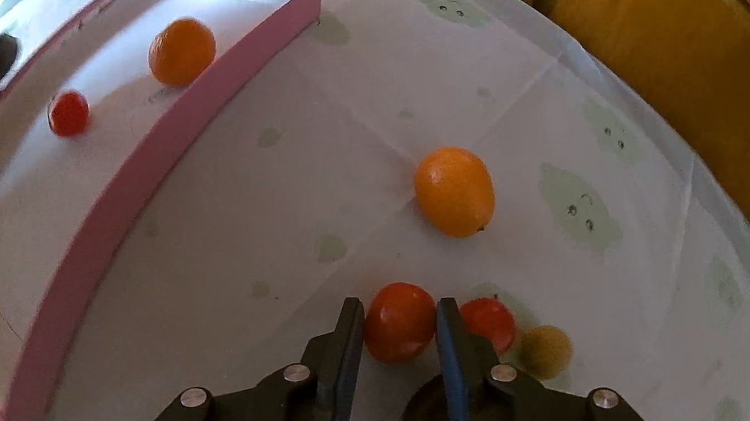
Working up from the photo's lower edge, would the red-orange fruit near (398, 327) be met later than the larger orange near (455, 192)?
1: no
2: yes
Answer:
1
Suppose the shallow pink-walled tray near (183, 140) gets flicked horizontally so it crosses the whole picture before leaving. Does it go right or left?
1: left
2: right
Answer:
2
